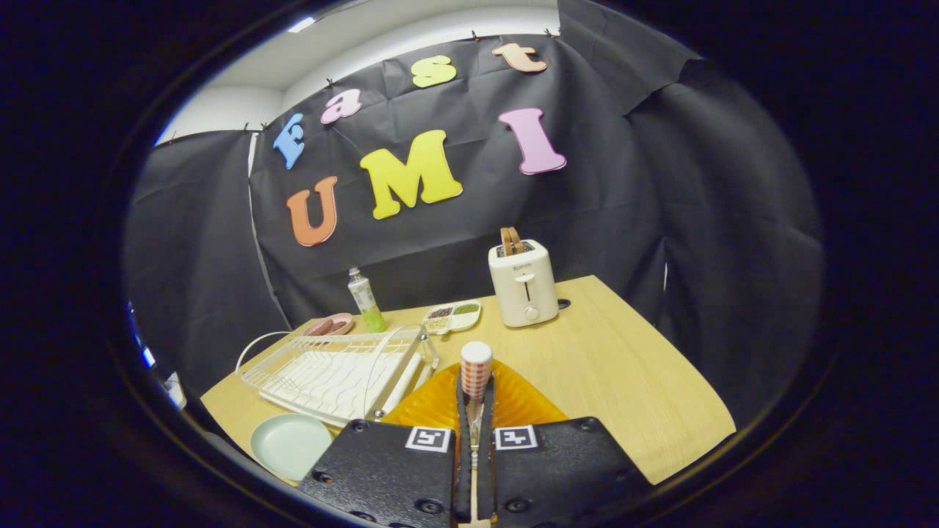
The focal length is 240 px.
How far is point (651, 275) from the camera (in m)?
0.685
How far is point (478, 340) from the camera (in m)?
0.494
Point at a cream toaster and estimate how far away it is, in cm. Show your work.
Location: (523, 276)
Endpoints: (495, 289), (553, 276)
Size in pixels = √((553 - 495)² + (289 - 276)²) = 59 px
Real size ≈ 12.3 cm
Depth = focal length · real size / size in pixels = 240 · 12.3 / 59 = 50.0 cm
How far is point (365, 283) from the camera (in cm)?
62.1
